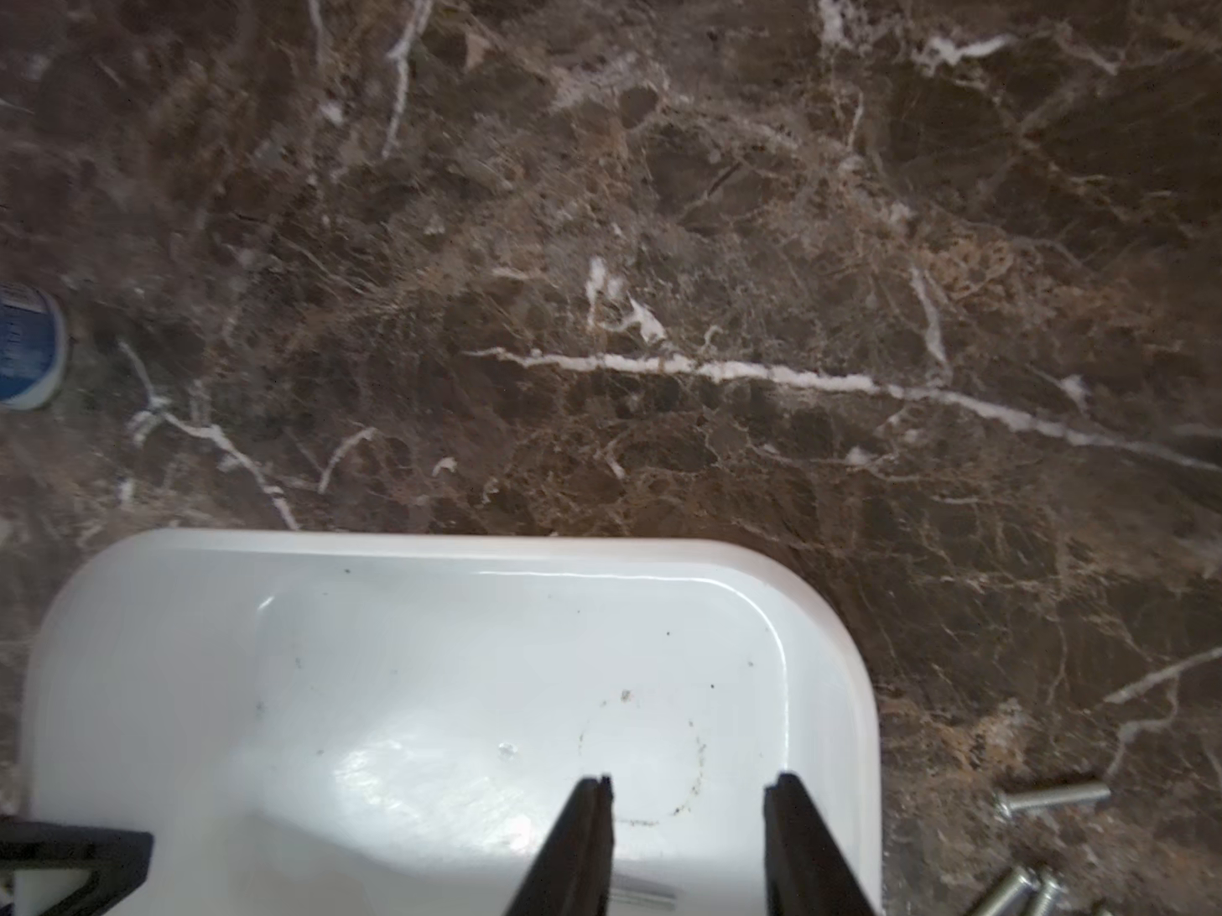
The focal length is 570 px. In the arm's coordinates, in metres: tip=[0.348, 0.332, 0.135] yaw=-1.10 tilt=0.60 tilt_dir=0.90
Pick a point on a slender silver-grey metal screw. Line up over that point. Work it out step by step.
Slender silver-grey metal screw: pixel (1022, 881)
Going straight down, the gripper lands at: (769, 665)
Error right in the picture ≈ 0.081 m
Error up in the picture ≈ -0.059 m
Picture right, in the arm's axes = (cos(yaw), sin(yaw)) = (cos(-1.10), sin(-1.10)) = (0.454, -0.891)
Picture up, in the arm's axes = (-sin(yaw), cos(yaw)) = (0.891, 0.454)
Move = error right × picture right + error up × picture up = 0.081 × (0.454, -0.891) + (-0.059) × (0.891, 0.454) = (-0.016, -0.099) m
Target = tip + move = (0.348, 0.332) + (-0.016, -0.099) = (0.332, 0.233) m
Length of the move = √((-0.016)² + (-0.099)²) = 0.100 m
Lined up before the move (within 0.02 m)? 0.100 ≥ 0.02, so no
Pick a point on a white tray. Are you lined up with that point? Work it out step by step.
White tray: pixel (345, 710)
Going straight down, the gripper lands at: (769, 665)
Error right in the picture ≈ -0.178 m
Error up in the picture ≈ -0.025 m
Picture right, in the arm's axes = (cos(yaw), sin(yaw)) = (cos(-1.10), sin(-1.10)) = (0.454, -0.891)
Picture up, in the arm's axes = (-sin(yaw), cos(yaw)) = (0.891, 0.454)
Move = error right × picture right + error up × picture up = -0.178 × (0.454, -0.891) + (-0.025) × (0.891, 0.454) = (-0.103, 0.147) m
Target = tip + move = (0.348, 0.332) + (-0.103, 0.147) = (0.245, 0.479) m
Length of the move = √((-0.103)² + 0.147²) = 0.179 m
Lined up (within 0.02 m)? 0.179 ≥ 0.02, so no
